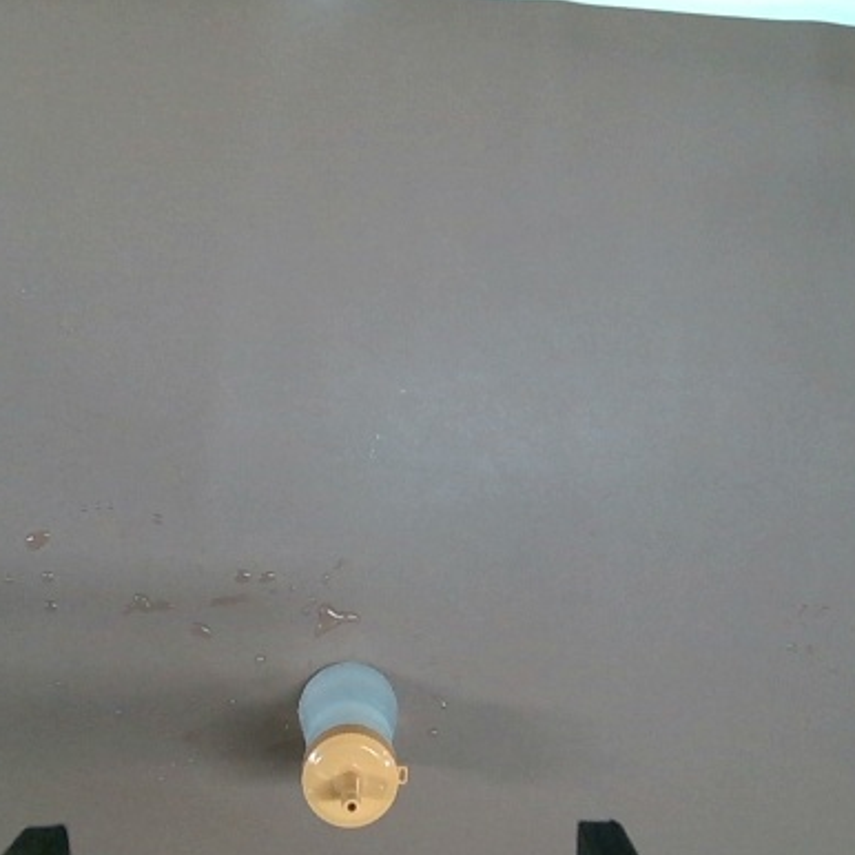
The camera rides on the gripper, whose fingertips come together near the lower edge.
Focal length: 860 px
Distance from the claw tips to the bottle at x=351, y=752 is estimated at 31 centimetres.
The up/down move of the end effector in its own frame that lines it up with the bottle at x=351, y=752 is 10 centimetres down.
